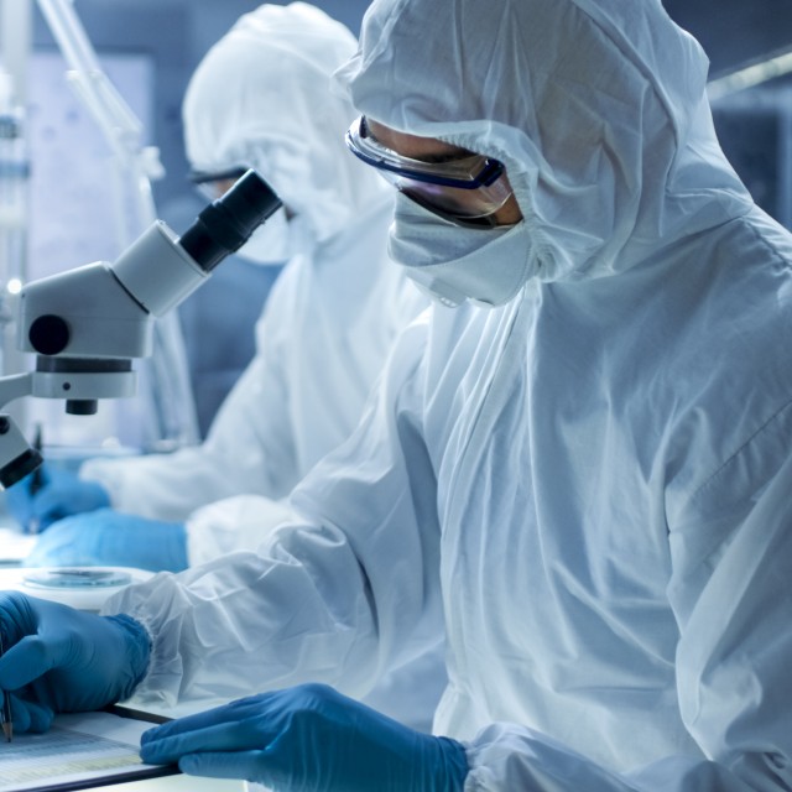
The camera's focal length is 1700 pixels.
1. Say how far the white face mask at x=459, y=256 is from the safety goggles at x=437, y=178. Tell me briefly.
Best guess: 0.07 m.
2. closer to camera: the blue nitrile glove at x=111, y=542 or the white face mask at x=459, y=256? Tell me briefly.
The white face mask is closest.
3. does the safety goggles at x=437, y=178 exceed 2 m in distance from the camera
Return a boolean.
false
4. From where the camera sits, does the point at x=274, y=390 lie nearer than the black eyepiece tube? Return a boolean.
false
5. In this picture, how far from the camera is the point at x=621, y=553? Tell me briefly.
Somewhere near 1.32 m.
6. I'd like the distance from the camera to the point at x=577, y=514. Tell me briefly.
Somewhere near 1.36 m.
